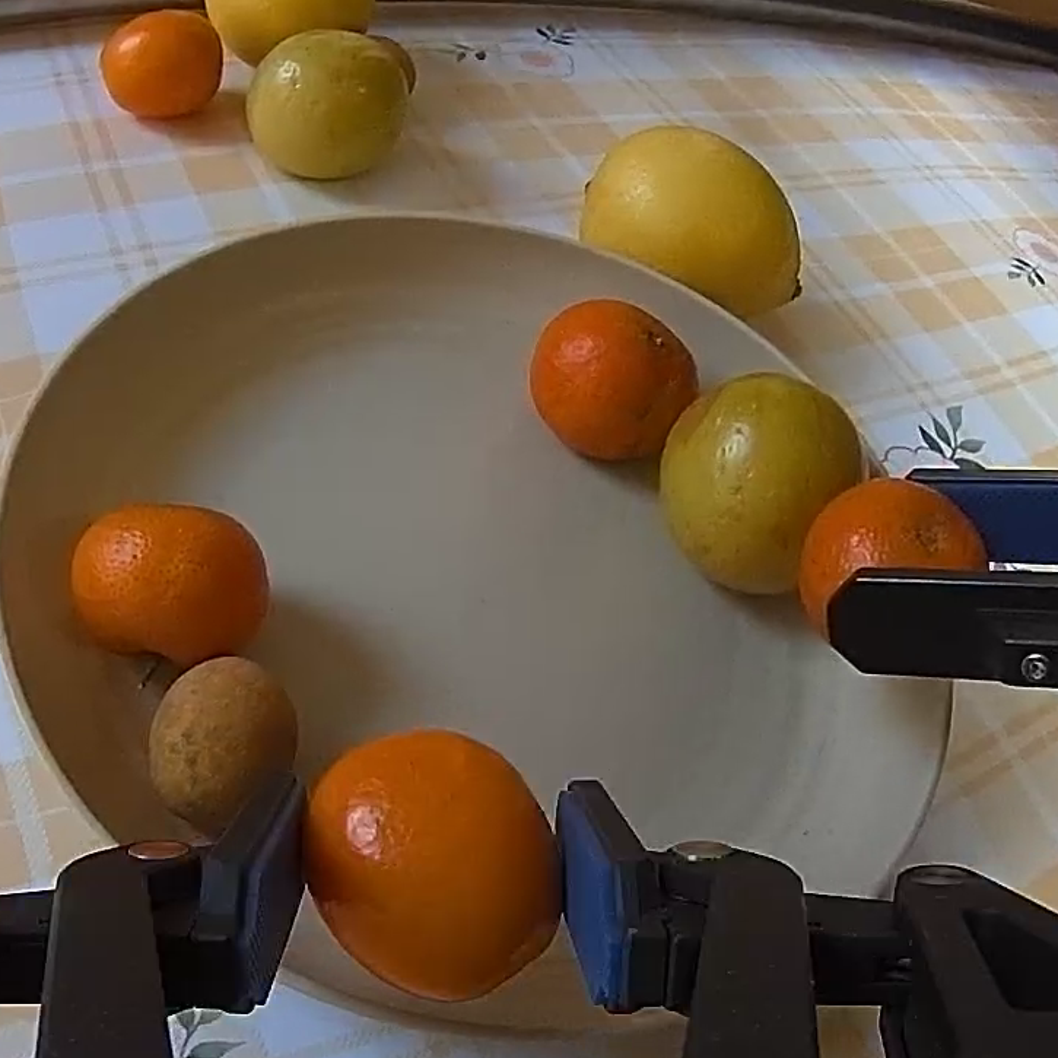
If a spotlight sweeping sideways lit the mandarin near column 425, row 850 first and then the yellow lemon near column 676, row 199, which way was it moving, left or right?
right
Sliding a ruler held flat across the picture from its bottom edge upward, which of the mandarin near column 425, row 850 or the yellow lemon near column 676, row 199 does the ruler reach first?
the mandarin
Does nudging the yellow lemon near column 676, row 199 on its left side, as the camera sees it, move it closer or farther, relative to the mandarin near column 425, row 850?
farther
Would it be a mistake to say the yellow lemon near column 676, row 199 is farther from the camera than the mandarin near column 425, row 850?
no
Starting from the centre of the picture, which direction leads toward the beige bowl near column 327, row 383, left or right?
left
If a waterline drawn on the image rose steadily from its bottom edge, which of the yellow lemon near column 676, row 199 or the mandarin near column 425, row 850 would it reach first?
the mandarin
